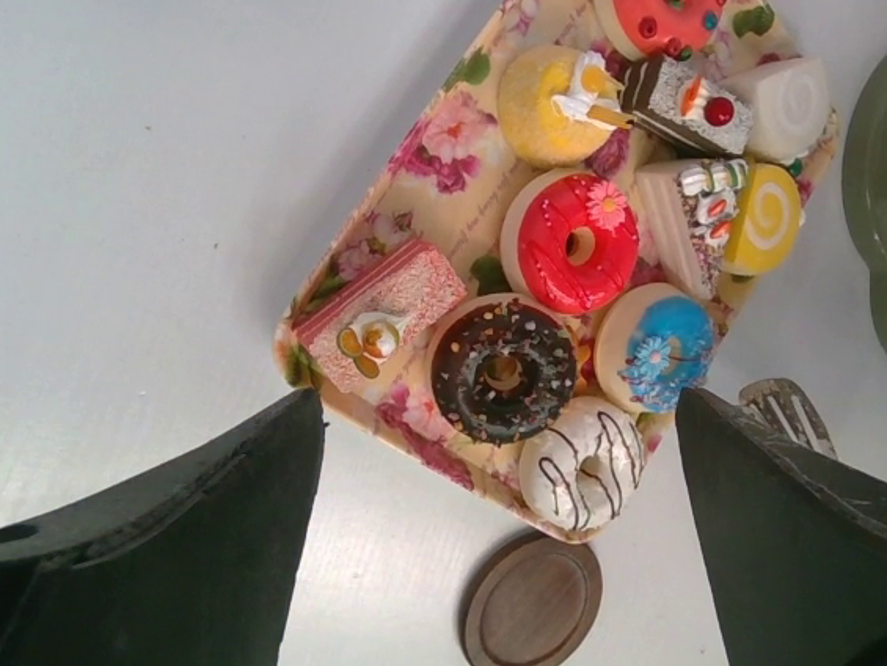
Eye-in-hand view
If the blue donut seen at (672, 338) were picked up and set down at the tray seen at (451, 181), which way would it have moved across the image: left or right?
Left.
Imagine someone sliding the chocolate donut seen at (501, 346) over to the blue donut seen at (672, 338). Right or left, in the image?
Right.
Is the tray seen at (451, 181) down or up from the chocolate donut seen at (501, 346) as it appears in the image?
Up.
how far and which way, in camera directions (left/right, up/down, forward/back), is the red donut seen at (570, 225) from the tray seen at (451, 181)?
Right by 53 millimeters, down by 20 millimeters, back by 3 millimeters.
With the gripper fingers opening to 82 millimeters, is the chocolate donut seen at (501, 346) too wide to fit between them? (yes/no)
No.
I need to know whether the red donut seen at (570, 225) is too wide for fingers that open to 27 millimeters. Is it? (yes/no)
Yes.
